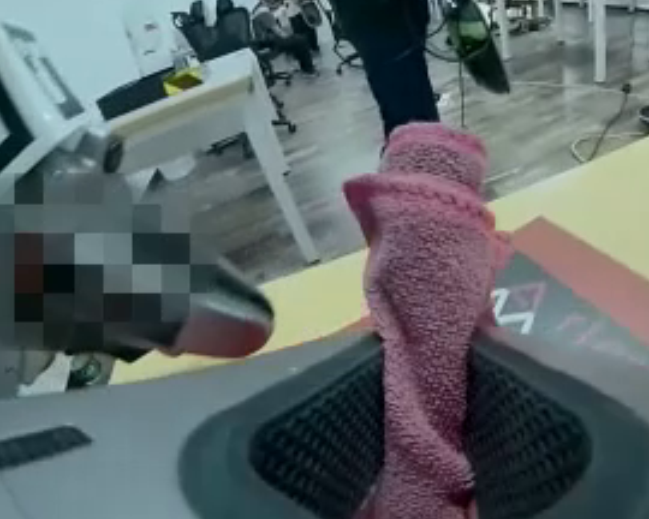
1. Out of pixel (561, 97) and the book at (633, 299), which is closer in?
The book at (633, 299) is nearer.
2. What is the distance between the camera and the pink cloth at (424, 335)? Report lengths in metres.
About 0.093 m from the camera.
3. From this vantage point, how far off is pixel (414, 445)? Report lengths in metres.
I'd say 0.099 m.
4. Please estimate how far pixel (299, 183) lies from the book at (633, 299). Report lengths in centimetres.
Around 208.0 cm.
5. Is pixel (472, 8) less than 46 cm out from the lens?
No.
